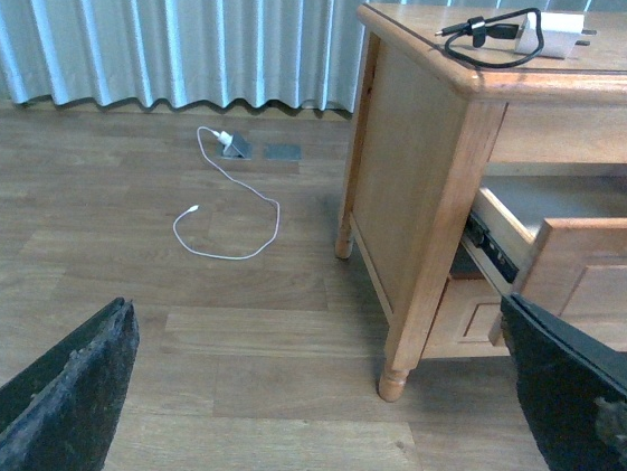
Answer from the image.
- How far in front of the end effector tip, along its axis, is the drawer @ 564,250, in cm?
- 23.3 centimeters
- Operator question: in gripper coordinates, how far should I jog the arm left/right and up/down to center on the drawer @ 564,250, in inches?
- 9.4 inches to the right / 5.2 inches down
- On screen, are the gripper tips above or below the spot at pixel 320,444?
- above
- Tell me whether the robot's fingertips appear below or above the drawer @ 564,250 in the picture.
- below
